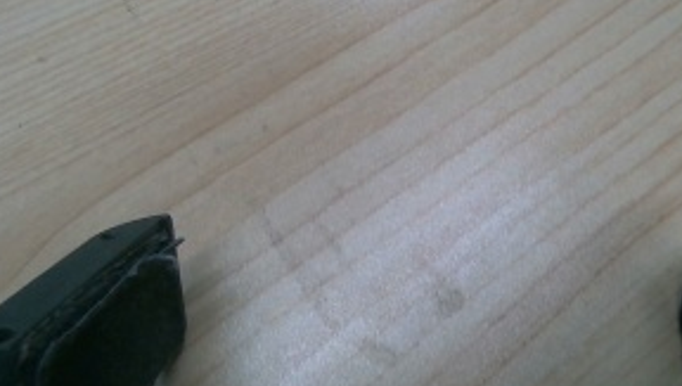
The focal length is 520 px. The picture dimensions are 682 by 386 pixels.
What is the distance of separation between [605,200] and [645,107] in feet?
0.086

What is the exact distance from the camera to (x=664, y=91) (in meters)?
0.114

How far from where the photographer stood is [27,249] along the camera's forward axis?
4.47 inches

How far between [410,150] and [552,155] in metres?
0.031

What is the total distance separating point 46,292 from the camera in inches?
2.60

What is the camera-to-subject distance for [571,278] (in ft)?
0.322

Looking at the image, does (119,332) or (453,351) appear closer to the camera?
(119,332)

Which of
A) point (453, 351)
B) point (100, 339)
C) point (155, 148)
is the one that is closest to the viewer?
point (100, 339)

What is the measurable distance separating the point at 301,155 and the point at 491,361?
5.8cm

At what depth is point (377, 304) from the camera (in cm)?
10.1

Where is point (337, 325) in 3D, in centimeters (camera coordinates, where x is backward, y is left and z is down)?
(-9.9, 0.1, 2.6)

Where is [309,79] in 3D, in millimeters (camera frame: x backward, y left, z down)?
(-123, 7, -27)

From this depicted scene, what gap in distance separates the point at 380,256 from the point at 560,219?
38mm

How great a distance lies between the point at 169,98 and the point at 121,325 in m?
0.067

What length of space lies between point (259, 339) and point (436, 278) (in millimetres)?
37

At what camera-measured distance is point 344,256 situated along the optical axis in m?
0.104

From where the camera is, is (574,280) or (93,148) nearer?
(574,280)

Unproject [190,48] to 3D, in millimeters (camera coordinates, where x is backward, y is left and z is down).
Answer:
(-131, 37, -36)

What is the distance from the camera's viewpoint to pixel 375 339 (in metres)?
0.099

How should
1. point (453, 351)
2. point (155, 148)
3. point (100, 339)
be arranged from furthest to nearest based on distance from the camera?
point (155, 148), point (453, 351), point (100, 339)

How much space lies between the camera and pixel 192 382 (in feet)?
0.318

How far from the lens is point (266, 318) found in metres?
0.101

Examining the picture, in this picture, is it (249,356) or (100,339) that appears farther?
(249,356)
